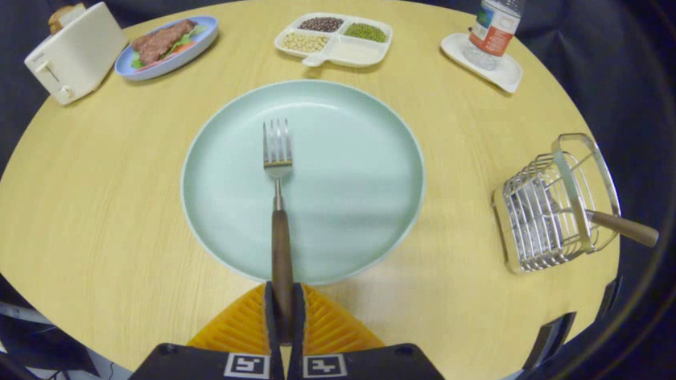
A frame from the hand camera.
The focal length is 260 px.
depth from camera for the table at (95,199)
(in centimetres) I'd estimate 19.2 cm.
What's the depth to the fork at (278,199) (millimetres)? Close to 193 mm.
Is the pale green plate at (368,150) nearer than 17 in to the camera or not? yes
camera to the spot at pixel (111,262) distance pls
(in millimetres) Estimated at 164 mm.
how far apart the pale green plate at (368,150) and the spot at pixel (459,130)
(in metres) 0.117 m or so.
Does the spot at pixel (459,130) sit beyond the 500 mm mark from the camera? no
